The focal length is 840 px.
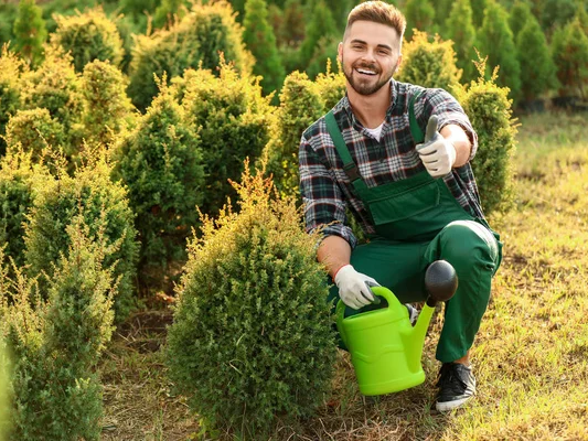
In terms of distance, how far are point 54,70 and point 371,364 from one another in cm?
344

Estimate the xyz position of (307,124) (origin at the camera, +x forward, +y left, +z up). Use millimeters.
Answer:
(4676, -74, 538)

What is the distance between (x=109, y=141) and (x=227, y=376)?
8.37 ft

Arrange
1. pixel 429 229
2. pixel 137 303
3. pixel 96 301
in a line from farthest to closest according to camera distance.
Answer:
pixel 137 303
pixel 429 229
pixel 96 301

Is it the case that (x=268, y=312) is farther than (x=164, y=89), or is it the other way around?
(x=164, y=89)

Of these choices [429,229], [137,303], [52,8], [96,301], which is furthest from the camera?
[52,8]

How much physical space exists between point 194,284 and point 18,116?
7.96 feet

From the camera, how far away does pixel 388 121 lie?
13.0 ft

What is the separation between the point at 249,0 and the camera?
874 centimetres

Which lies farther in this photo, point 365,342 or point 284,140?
point 284,140

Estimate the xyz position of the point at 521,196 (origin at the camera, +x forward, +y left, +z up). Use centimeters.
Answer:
(652, -177, 18)

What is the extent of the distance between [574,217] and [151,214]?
10.2 feet

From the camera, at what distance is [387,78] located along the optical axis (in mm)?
3934

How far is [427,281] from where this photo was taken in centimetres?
329

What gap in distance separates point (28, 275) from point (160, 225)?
0.83 m

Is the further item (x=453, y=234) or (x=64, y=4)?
(x=64, y=4)

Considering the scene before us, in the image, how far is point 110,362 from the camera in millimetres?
4300

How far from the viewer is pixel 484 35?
9.09m

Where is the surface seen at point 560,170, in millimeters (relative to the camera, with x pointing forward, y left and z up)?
(7024, -2236, 420)

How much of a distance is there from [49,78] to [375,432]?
3525 millimetres

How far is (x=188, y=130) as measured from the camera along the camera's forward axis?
186 inches

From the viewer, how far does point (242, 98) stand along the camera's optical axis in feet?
16.7

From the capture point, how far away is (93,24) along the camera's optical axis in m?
7.13
